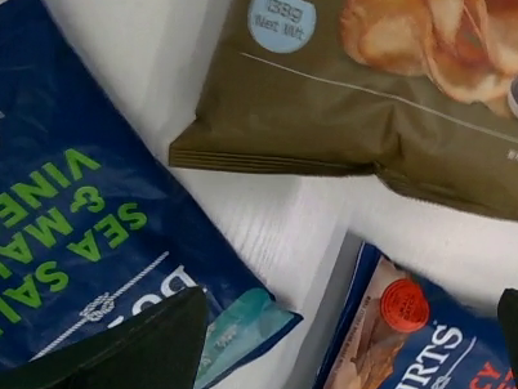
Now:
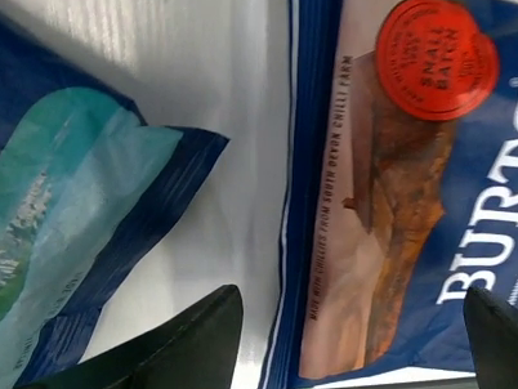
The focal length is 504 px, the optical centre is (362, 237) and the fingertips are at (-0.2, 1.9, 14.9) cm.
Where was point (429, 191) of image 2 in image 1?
[389, 361]
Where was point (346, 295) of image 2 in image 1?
out of view
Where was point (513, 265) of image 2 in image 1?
out of view
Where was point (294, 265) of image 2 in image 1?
[317, 385]
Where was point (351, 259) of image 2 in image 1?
[345, 387]
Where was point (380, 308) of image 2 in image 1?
out of view
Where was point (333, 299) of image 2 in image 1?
out of view
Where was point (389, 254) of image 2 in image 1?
[363, 388]
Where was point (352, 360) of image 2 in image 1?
out of view
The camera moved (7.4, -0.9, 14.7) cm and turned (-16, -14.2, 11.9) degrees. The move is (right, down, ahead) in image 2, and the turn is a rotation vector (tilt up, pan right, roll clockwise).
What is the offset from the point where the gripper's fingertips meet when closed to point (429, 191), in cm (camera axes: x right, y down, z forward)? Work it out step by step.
Match in image 1: (389, 361)
Lens distortion: small
Without the rotation = (389, 361) rotated by (16, 14.2, -11.9) degrees = (527, 199)
Disparity in x = 527 - 429 = 98 px
Pixels from centre = 527 - 362 = 165 px
Depth = (focal length · move right - pixels from centre · move ahead) / disparity = (504 · 7.4 - 165 · 14.7) / 98 = (3729.6 - 2425.5) / 98 = 1304.1 / 98 = 13.3 cm
Right of the camera = (x - centre x) · depth / focal length = (429 - 362) · 13.3 / 504 = 1.8 cm
Down from the camera = (y - centre y) · depth / focal length = (191 - 237) · 13.3 / 504 = -1.2 cm
From the fingertips = (right, down, depth) - fingertips = (1.8, -1.2, 13.3) - (-0.2, 1.9, 14.9) = (2.0, -3.1, -1.6) cm
Between the fingers? no
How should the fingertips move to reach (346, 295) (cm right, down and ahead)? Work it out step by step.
Match in image 1: out of view, so can't triangulate
Depth ≈ 15.0 cm
Right of the camera = (x - centre x) · depth / focal length = (346 - 362) · 15.0 / 504 = -0.5 cm
Down from the camera = (y - centre y) · depth / focal length = (295 - 237) · 15.0 / 504 = 1.7 cm
From the fingertips = (right, down, depth) - fingertips = (-0.5, 1.7, 15.0) - (-0.2, 1.9, 14.9) = (-0.3, -0.2, 0.1) cm
Between the fingers? yes
